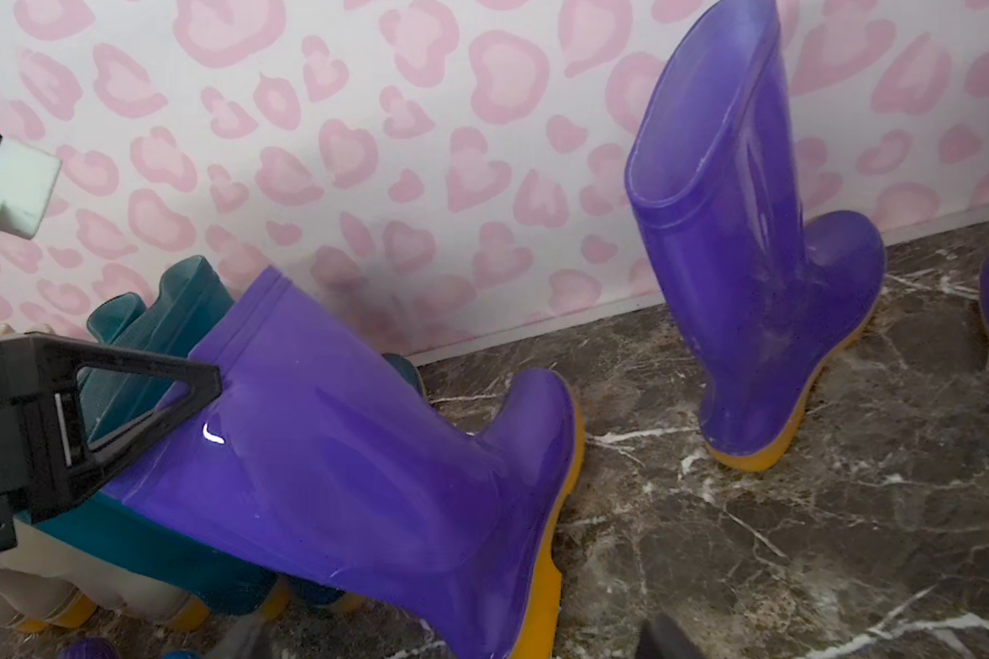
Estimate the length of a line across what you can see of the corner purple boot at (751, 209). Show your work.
Actual size ≈ 26.4 cm
Edge pixels: (694, 24), (808, 391)
Apparent size = sqrt((808 - 694)^2 + (391 - 24)^2) = 384 px
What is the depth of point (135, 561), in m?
0.407
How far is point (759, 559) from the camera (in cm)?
38.8
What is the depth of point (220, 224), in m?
0.595
